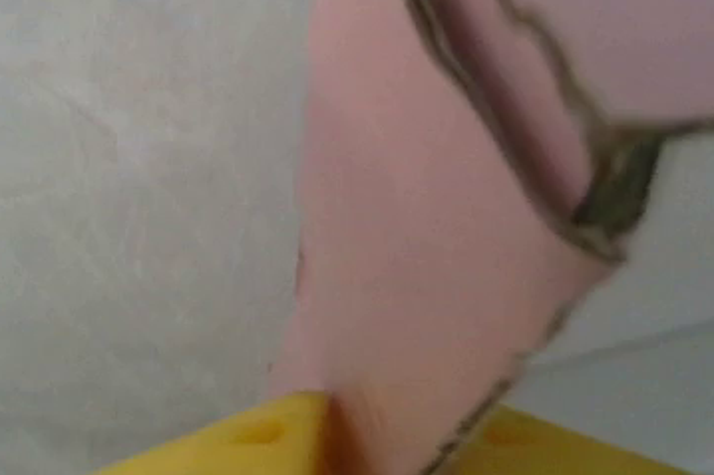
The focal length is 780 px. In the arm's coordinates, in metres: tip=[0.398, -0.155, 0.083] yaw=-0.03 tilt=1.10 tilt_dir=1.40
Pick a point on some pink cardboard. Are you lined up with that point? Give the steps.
Pink cardboard: pixel (482, 140)
Spot straight below the gripper: (383, 439)
Error right in the picture: about -0.006 m, ignoring height (the point only appears right of the landing spot because of the viewpoint)
Error up in the picture: about 0.008 m
Picture right, in the arm's axes = (cos(yaw), sin(yaw)) = (cos(-0.03), sin(-0.03)) = (1.000, -0.030)
Picture up, in the arm's axes = (-sin(yaw), cos(yaw)) = (0.030, 1.000)
Move = error right * picture right + error up * picture up = -0.006 * (1.000, -0.030) + 0.008 * (0.030, 1.000) = (-0.006, 0.008) m
New position = tip + move = (0.398, -0.155) + (-0.006, 0.008) = (0.392, -0.147) m
Distance to move = sqrt((-0.006)^2 + 0.008^2) = 0.010 m
Lined up (within 0.02 m)? 0.010 < 0.02, so yes
